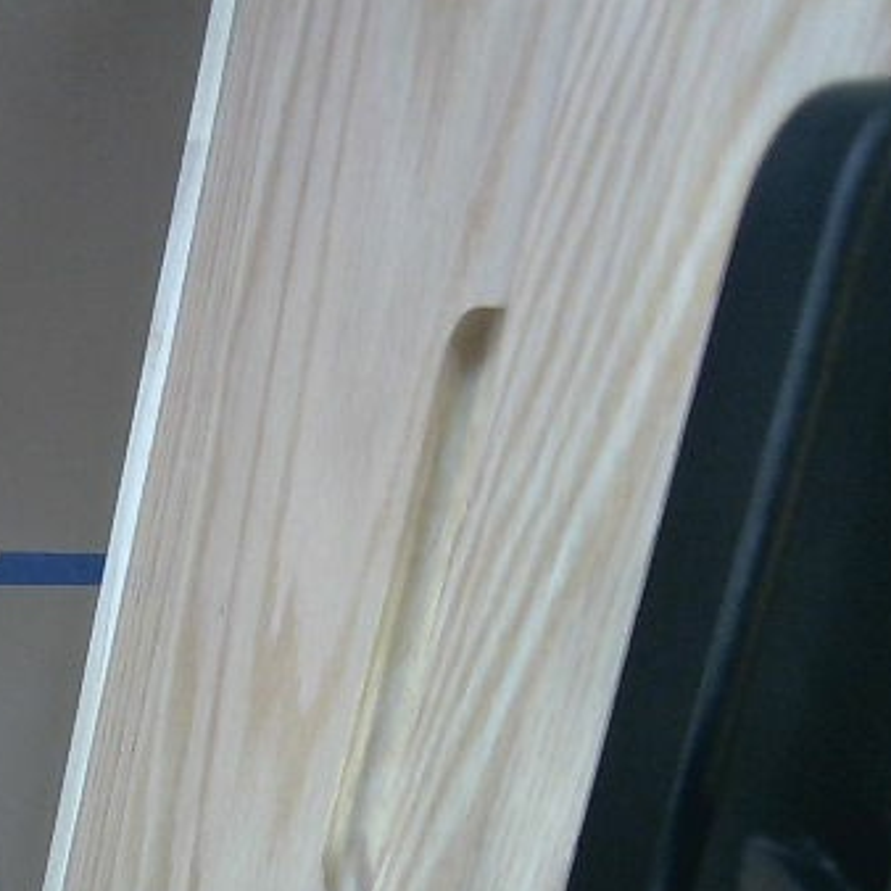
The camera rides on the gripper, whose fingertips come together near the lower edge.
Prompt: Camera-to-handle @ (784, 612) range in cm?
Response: Roughly 13.8 cm from the viewpoint.

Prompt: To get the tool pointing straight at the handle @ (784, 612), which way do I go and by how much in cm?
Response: 4.5 cm right and 3.8 cm up, then it's aligned.

